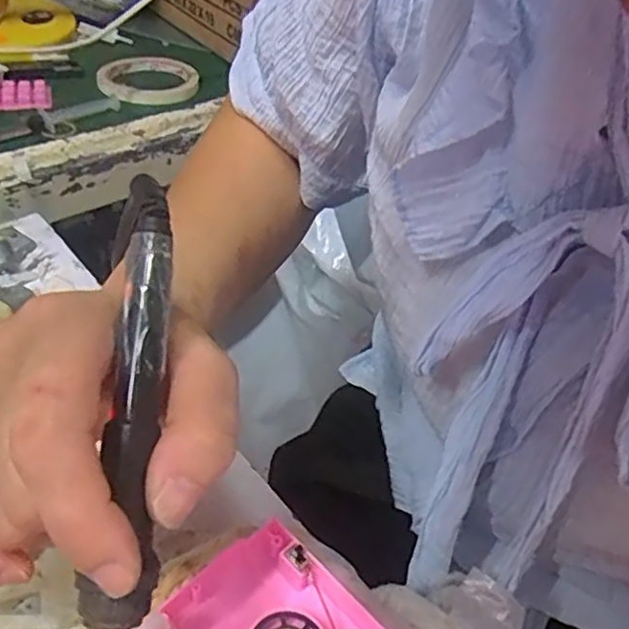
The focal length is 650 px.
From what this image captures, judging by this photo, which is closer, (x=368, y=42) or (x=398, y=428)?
(x=368, y=42)

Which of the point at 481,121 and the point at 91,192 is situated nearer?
the point at 481,121

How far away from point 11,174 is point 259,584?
14.57 inches

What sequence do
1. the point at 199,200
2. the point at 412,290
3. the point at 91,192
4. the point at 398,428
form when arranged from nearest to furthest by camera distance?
the point at 412,290 < the point at 199,200 < the point at 398,428 < the point at 91,192

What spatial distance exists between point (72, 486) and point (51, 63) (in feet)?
1.990

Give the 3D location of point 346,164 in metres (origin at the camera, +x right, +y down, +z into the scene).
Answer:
(0.018, -0.084, 0.363)

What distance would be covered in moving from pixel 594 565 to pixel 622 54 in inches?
7.80

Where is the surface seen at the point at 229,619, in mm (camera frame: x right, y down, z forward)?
(-32, 114, 243)

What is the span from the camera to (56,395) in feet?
0.538

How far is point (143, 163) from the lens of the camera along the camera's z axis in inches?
21.30

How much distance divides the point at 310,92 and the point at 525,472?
0.689 feet

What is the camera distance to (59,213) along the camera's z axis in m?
0.514

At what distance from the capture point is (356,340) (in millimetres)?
792

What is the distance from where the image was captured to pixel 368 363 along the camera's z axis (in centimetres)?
46.1

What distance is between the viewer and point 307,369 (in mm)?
883

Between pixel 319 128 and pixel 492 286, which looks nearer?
pixel 492 286

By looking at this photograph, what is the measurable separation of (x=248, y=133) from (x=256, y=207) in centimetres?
6.2

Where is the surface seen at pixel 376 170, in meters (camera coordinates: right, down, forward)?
(0.028, -0.065, 0.295)

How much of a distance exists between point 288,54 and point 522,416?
21.0 cm

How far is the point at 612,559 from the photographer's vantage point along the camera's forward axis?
0.260 meters

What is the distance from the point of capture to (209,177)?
13.61 inches

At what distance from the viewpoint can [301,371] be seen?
889 mm

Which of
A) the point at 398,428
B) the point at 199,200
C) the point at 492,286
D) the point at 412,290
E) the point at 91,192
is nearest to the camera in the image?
the point at 492,286
